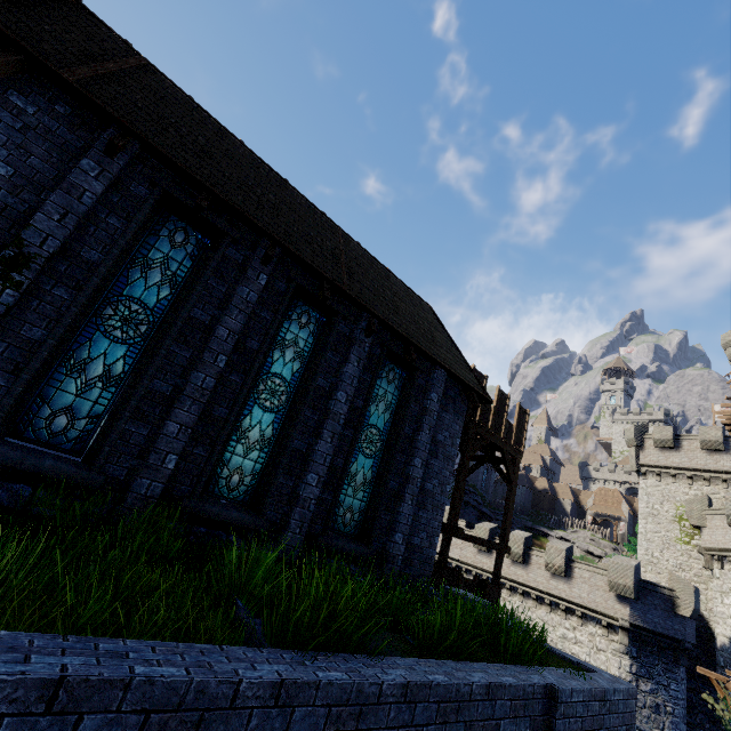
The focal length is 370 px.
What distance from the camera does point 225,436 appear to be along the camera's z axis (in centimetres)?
696

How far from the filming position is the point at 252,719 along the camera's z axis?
8.87 feet

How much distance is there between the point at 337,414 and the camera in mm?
8438

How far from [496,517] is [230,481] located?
66.3 metres

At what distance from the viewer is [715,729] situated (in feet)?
71.3

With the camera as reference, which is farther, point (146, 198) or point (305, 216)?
point (305, 216)

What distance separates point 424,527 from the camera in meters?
10.4

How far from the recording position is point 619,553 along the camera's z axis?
5541cm

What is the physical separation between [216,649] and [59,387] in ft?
16.2

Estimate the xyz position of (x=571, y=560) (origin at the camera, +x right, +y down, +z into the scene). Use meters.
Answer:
(14.36, 13.56, 25.45)

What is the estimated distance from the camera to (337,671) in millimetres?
3336

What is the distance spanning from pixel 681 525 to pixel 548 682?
3234 cm

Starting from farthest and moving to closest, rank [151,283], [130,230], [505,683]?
[151,283], [130,230], [505,683]

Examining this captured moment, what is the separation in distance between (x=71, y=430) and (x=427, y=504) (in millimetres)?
8587

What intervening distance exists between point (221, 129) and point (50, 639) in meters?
10.5

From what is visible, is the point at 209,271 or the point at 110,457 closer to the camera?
the point at 110,457

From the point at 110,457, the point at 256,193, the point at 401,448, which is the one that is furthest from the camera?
the point at 401,448

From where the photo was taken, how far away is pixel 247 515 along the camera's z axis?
704 centimetres

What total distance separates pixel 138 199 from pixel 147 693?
23.3ft

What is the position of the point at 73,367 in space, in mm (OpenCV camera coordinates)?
(-4706, 28, 5895)

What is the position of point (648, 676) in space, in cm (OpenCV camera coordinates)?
(1645, 1811, 2127)

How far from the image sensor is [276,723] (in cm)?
281
